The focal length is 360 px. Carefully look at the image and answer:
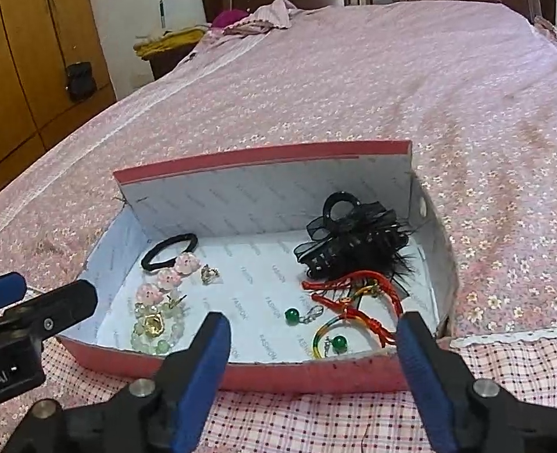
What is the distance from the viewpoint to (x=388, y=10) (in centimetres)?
130.6

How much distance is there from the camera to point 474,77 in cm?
61.3

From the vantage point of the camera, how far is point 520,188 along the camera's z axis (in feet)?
0.973

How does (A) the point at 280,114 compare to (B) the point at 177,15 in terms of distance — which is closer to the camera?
(A) the point at 280,114

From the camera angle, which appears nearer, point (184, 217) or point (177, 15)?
point (184, 217)

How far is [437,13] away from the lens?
1.210m

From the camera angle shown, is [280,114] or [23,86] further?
[23,86]

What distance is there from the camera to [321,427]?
185 millimetres

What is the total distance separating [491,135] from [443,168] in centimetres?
11.7

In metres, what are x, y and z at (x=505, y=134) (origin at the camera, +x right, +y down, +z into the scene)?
(0.302, -0.126, 0.396)

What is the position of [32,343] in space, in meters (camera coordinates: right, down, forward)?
(-0.088, 0.041, 0.099)

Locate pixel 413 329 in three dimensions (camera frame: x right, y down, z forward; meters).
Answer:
(0.038, 0.029, 0.093)

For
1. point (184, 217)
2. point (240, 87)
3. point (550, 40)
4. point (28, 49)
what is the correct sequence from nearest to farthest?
1. point (184, 217)
2. point (240, 87)
3. point (550, 40)
4. point (28, 49)

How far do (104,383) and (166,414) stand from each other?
21.7 cm

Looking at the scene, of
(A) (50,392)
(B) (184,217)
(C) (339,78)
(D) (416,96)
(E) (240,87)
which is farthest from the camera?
(E) (240,87)

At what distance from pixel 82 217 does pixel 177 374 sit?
0.430 m

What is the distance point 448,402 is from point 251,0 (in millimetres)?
2081

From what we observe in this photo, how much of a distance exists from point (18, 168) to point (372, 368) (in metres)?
2.177

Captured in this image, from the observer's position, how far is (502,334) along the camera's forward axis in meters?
0.195

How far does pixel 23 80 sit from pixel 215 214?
6.773ft

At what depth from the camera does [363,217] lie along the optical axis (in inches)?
10.19

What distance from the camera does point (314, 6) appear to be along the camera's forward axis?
5.304 ft

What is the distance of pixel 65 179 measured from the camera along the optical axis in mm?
560
